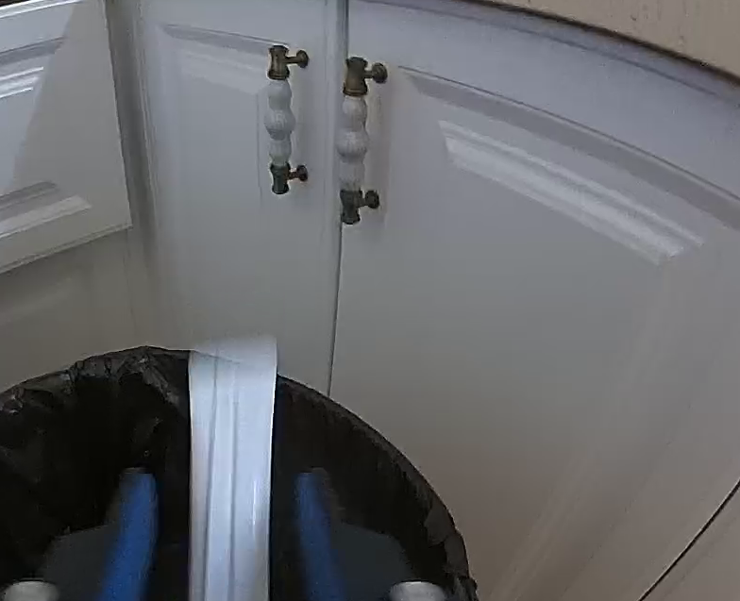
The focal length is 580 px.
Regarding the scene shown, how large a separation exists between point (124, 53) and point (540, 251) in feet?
1.707

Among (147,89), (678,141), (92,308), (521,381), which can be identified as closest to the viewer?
(678,141)

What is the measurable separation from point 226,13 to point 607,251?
1.191ft

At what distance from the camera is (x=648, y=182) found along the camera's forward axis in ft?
0.872

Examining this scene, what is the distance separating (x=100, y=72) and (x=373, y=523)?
1.873 ft

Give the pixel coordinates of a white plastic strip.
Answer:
[235,537]

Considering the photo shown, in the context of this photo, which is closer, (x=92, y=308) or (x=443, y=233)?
(x=443, y=233)

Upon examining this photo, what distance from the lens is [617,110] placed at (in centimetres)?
26.1

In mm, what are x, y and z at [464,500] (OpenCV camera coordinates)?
(83, 160, 456)

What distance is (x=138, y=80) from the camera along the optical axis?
612 millimetres

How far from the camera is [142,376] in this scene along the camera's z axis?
29.3cm

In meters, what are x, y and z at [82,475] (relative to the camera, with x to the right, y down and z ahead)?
(-0.163, 0.102, 0.296)

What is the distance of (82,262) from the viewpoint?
71.4 centimetres

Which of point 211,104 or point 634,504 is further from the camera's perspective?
point 211,104

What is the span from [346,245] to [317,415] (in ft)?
0.667

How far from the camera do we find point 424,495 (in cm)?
23.8

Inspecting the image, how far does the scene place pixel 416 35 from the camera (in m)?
0.332

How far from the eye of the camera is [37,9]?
0.485 meters
